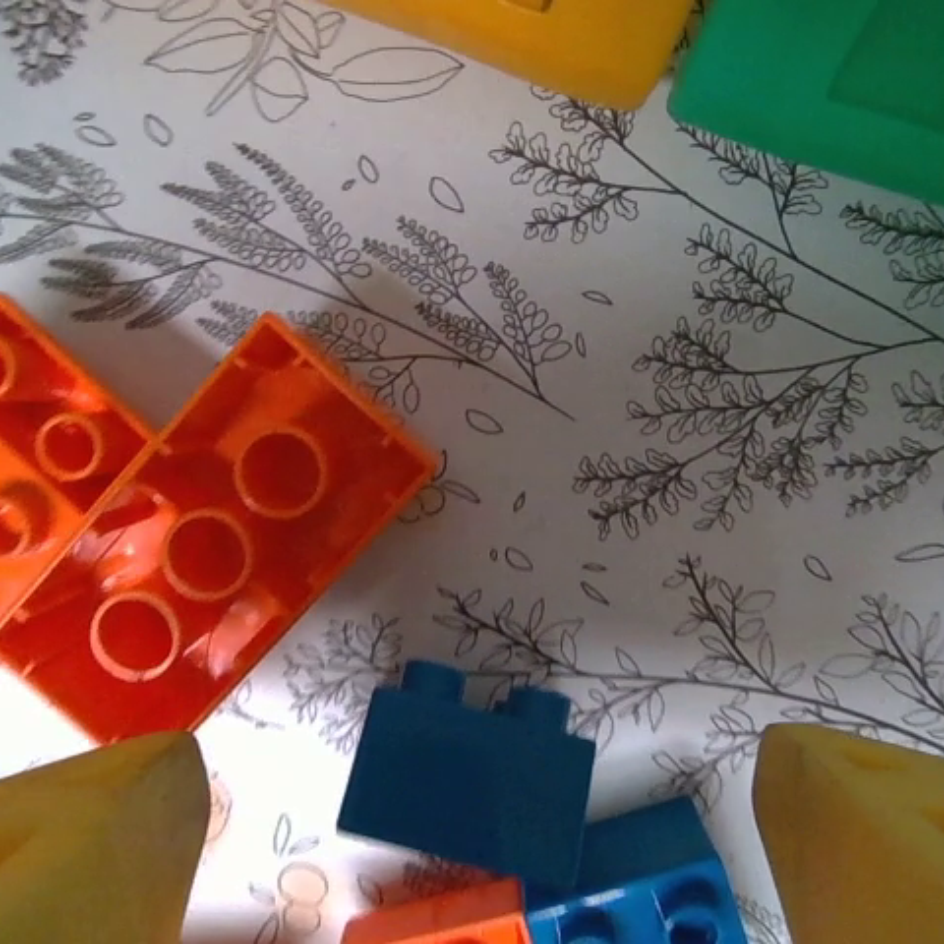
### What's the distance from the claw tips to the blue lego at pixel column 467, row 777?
1.0 centimeters.

